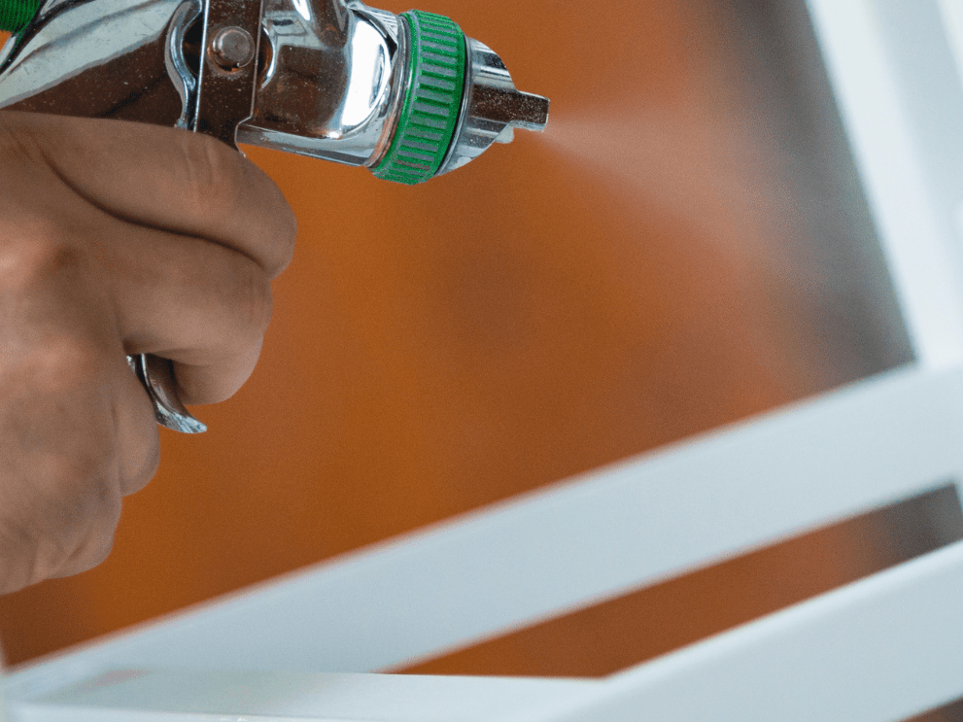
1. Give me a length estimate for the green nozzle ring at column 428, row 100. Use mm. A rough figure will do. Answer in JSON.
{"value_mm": 40}
